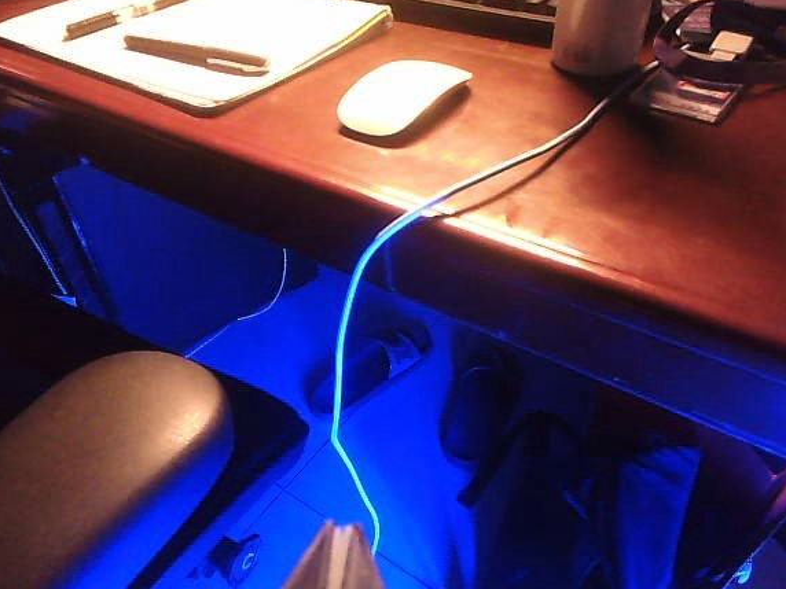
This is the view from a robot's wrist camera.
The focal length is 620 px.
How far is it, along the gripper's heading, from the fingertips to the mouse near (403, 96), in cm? 36.0 centimetres in the pointing direction.
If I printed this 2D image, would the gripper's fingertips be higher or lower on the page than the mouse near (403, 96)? In the 2D image, the gripper's fingertips appear lower than the mouse near (403, 96).
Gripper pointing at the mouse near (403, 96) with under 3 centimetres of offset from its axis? Yes.
